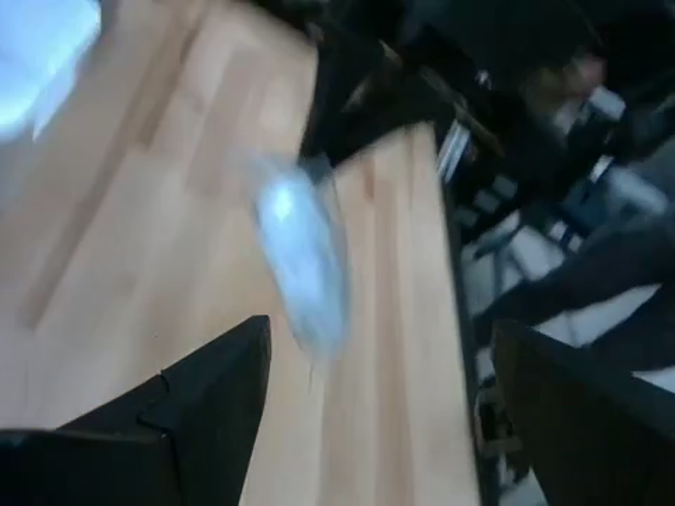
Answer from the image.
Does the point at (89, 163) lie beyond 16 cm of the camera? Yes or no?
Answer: yes
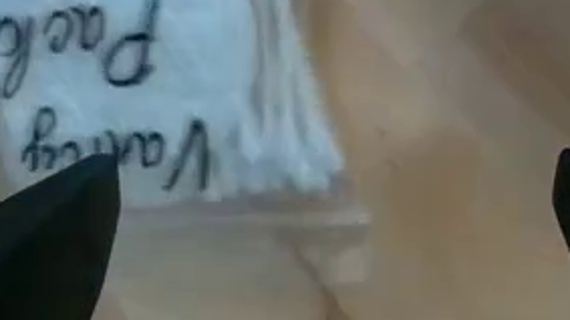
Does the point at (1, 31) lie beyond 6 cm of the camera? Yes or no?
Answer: yes
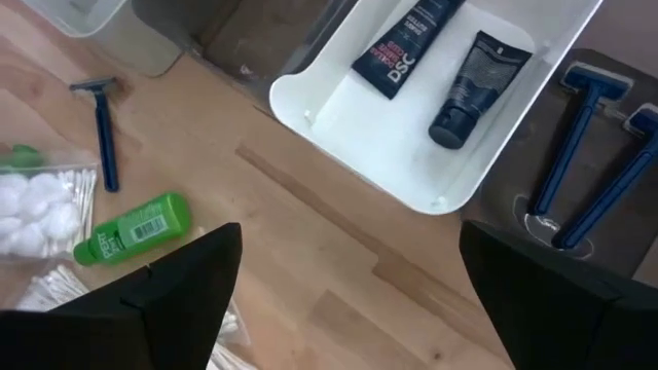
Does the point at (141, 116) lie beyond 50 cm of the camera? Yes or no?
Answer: no
